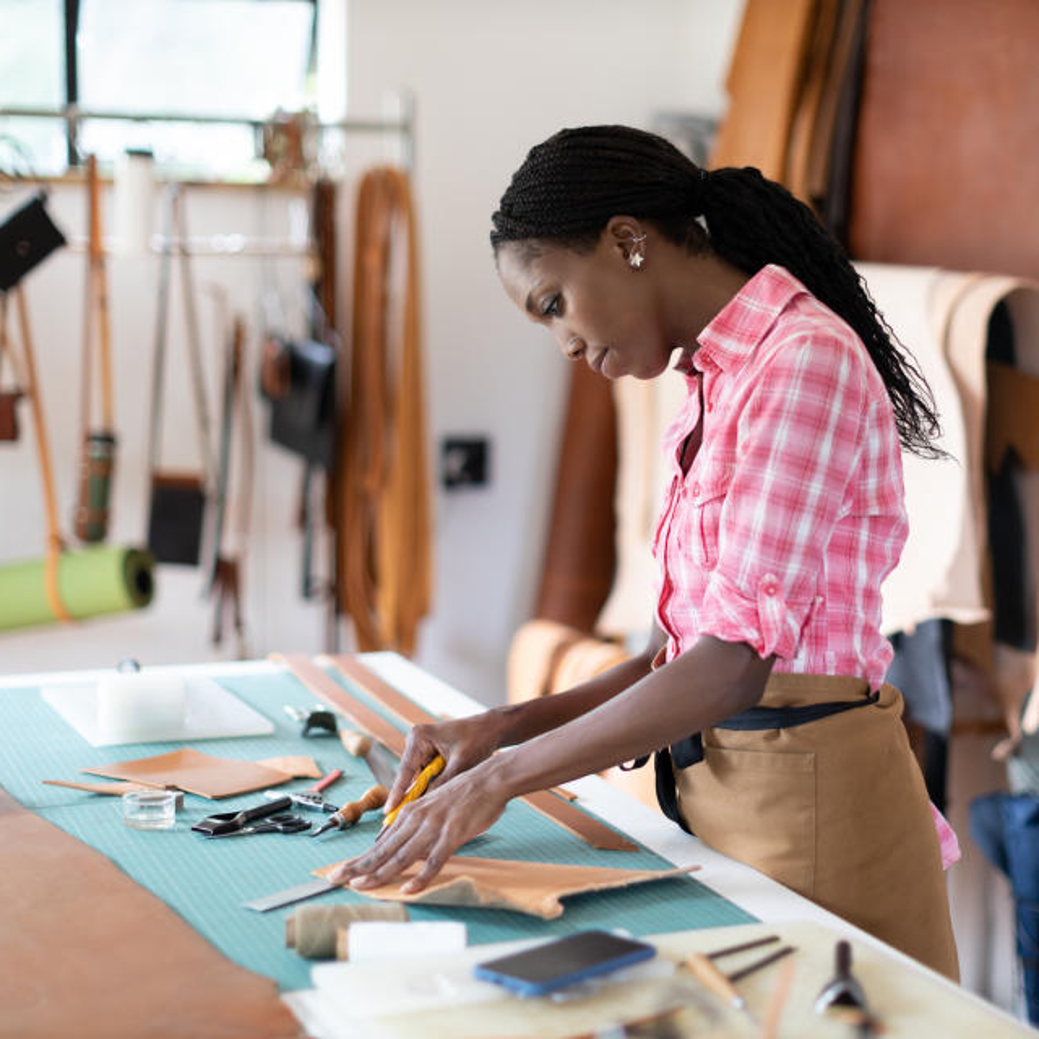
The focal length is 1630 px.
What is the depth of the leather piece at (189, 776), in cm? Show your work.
Endpoints: (86, 773), (291, 776)
Actual size ~ 23.1 cm
Size in the image = sqrt((291 - 86)**2 + (776 - 773)**2) = 205 px
Depth = focal length * actual size / size in the image = 1630 * 23.1 / 205 = 183.7 cm
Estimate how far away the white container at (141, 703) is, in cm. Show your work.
Endpoints: (96, 707), (186, 707)
Actual size ~ 11.1 cm
Size in the image = 186 - 96 = 90 px
Depth = focal length * actual size / size in the image = 1630 * 11.1 / 90 = 201.0 cm
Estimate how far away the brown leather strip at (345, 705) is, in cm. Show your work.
Endpoints: (284, 654), (403, 752)
Actual size ~ 20.6 cm
Size in the image = sqrt((403 - 284)**2 + (752 - 654)**2) = 154 px
Depth = focal length * actual size / size in the image = 1630 * 20.6 / 154 = 218.0 cm
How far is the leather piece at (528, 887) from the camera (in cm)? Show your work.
Endpoints: (362, 894), (698, 865)
Actual size ~ 29.7 cm
Size in the image = sqrt((698 - 362)**2 + (894 - 865)**2) = 337 px
Depth = focal length * actual size / size in the image = 1630 * 29.7 / 337 = 143.7 cm
